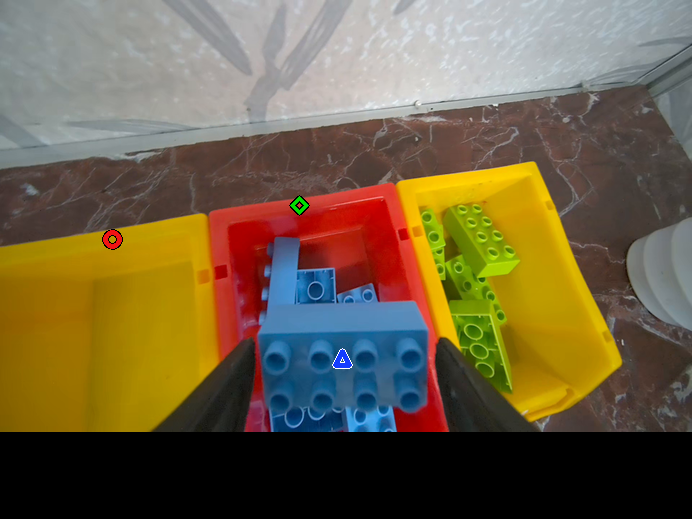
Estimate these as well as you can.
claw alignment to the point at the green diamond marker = 1.1 inches to the left, then 0.9 inches up
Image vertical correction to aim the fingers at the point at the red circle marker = up
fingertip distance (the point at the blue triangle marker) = 0.6 inches
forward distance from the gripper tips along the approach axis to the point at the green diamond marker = 3.0 inches
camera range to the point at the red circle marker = 5.2 inches
